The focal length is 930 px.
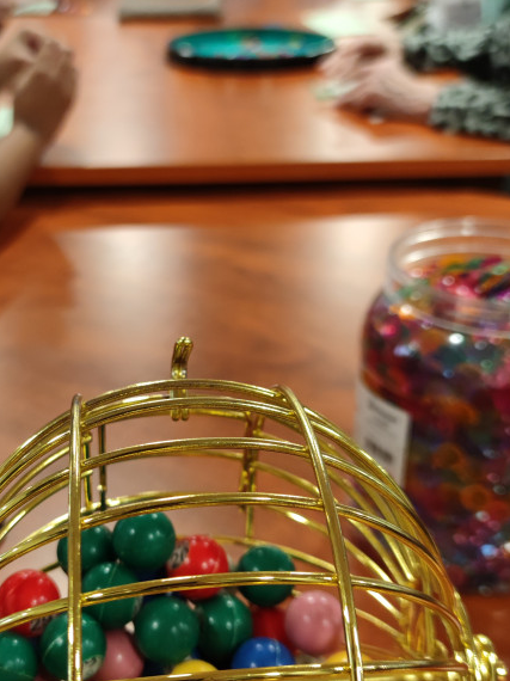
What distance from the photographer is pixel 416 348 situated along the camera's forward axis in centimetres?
52

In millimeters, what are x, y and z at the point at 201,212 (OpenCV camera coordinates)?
(-64, -151, 1107)

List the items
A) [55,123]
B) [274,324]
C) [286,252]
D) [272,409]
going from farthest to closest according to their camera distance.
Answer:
[55,123], [286,252], [274,324], [272,409]

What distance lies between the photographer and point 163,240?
102cm

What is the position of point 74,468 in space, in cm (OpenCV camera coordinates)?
(-5, 4, 28)

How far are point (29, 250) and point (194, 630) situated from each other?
70 centimetres

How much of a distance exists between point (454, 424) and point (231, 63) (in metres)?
1.26

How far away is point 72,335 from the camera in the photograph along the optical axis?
81 cm

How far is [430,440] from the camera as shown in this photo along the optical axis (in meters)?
0.52

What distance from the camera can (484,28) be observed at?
1.74m

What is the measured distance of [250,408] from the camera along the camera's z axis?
0.32 meters

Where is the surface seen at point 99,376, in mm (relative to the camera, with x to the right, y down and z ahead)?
(-126, 30, 747)

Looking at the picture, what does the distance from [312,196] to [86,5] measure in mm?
1520

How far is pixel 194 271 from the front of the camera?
0.95 metres

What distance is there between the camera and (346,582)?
0.25 meters

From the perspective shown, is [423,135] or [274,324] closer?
[274,324]

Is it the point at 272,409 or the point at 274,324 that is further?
the point at 274,324

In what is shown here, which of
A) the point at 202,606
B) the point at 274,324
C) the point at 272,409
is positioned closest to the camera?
the point at 272,409

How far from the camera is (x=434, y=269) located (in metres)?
0.61

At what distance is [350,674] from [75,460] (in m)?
0.10

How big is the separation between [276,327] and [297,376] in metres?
0.09

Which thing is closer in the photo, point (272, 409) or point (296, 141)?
point (272, 409)

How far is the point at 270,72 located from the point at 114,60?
30 centimetres
